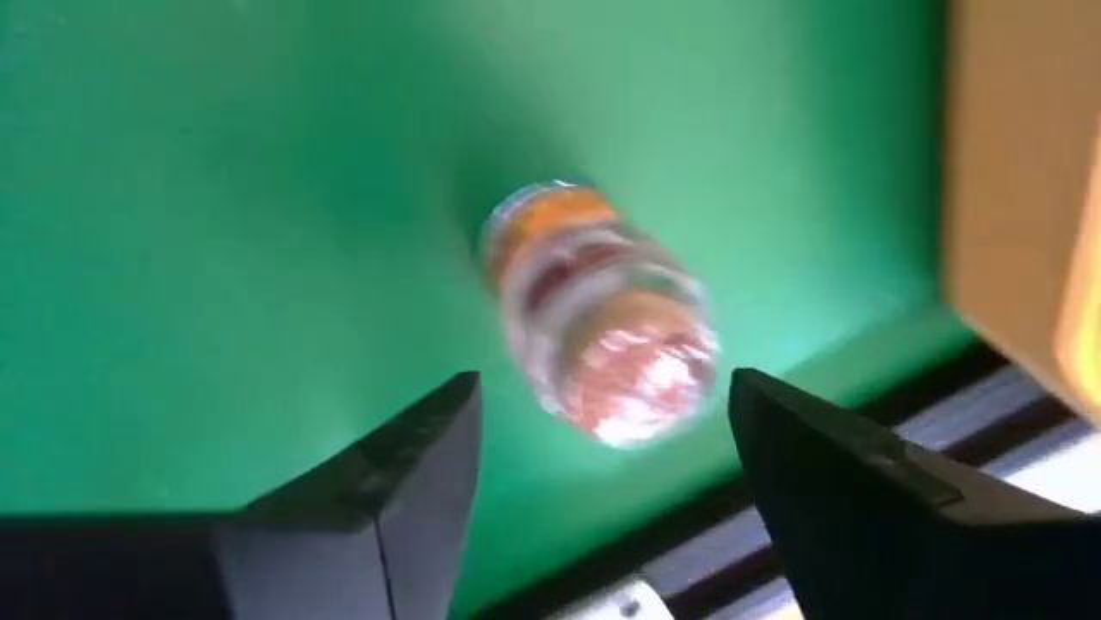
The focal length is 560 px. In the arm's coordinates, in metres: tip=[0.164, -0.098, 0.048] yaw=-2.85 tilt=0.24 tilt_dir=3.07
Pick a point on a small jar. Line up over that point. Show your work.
Small jar: at (599, 316)
Going straight down, the gripper lands at: (603, 405)
Error right in the picture ≈ -0.001 m
Error up in the picture ≈ 0.018 m
Picture right, in the arm's axes = (cos(yaw), sin(yaw)) = (cos(-2.85), sin(-2.85)) = (-0.958, -0.287)
Picture up, in the arm's axes = (-sin(yaw), cos(yaw)) = (0.287, -0.958)
Move = error right * picture right + error up * picture up = -0.001 * (-0.958, -0.287) + 0.018 * (0.287, -0.958) = (0.006, -0.017) m
New position = tip + move = (0.164, -0.098) + (0.006, -0.017) = (0.170, -0.115) m
Distance to move = sqrt(0.006^2 + (-0.017)^2) = 0.018 m
Lined up before the move (within 0.02 m)? 0.018 < 0.02, so yes
